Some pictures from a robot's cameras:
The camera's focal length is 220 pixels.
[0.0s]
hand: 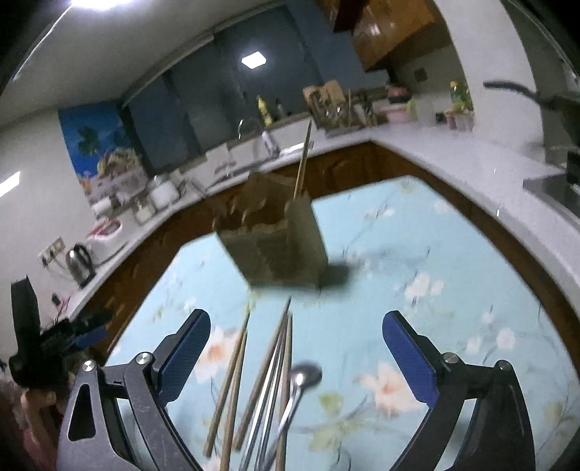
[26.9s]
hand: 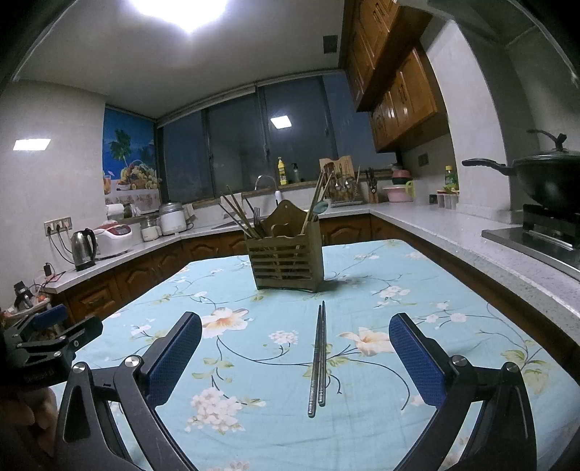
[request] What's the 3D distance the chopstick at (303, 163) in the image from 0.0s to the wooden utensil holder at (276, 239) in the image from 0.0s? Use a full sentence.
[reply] The distance of the chopstick at (303, 163) in the image from 0.0s from the wooden utensil holder at (276, 239) in the image from 0.0s is about 0.109 m.
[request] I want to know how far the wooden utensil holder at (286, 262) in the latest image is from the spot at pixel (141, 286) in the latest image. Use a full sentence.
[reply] The actual distance between the wooden utensil holder at (286, 262) in the latest image and the spot at pixel (141, 286) in the latest image is close to 1.184 m.
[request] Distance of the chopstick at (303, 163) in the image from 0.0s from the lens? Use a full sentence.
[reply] From the lens, the chopstick at (303, 163) in the image from 0.0s is about 0.283 m away.
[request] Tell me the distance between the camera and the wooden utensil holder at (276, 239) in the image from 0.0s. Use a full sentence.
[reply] The camera's distance to the wooden utensil holder at (276, 239) in the image from 0.0s comes out to 0.300 m.
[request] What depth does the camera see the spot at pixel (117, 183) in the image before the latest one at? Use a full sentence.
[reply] Along the camera's viewing axis, the spot at pixel (117, 183) in the image before the latest one is 1.579 m out.
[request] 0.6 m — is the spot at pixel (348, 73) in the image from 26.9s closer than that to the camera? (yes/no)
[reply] no
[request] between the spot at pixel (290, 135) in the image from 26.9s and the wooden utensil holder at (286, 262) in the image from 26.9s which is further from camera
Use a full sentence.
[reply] Out of the spot at pixel (290, 135) in the image from 26.9s and the wooden utensil holder at (286, 262) in the image from 26.9s, the one further from the camera is the spot at pixel (290, 135) in the image from 26.9s.
